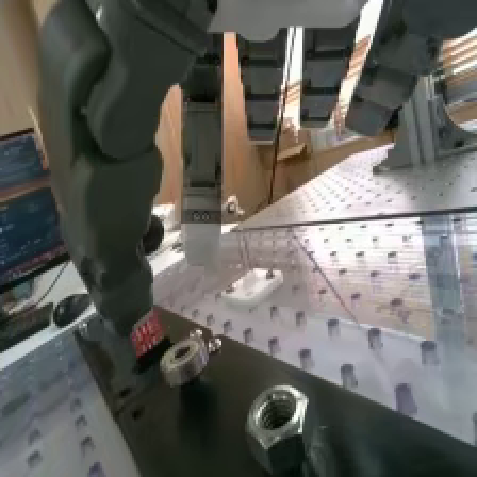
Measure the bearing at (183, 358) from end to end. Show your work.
Actual size ≈ 1.9 cm
Edge pixels: (177, 345), (193, 377)
Size in the image = sqrt((193 - 177)^2 + (377 - 345)^2) = 36 px
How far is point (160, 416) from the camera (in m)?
0.14
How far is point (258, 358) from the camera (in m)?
0.15
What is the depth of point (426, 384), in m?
0.11
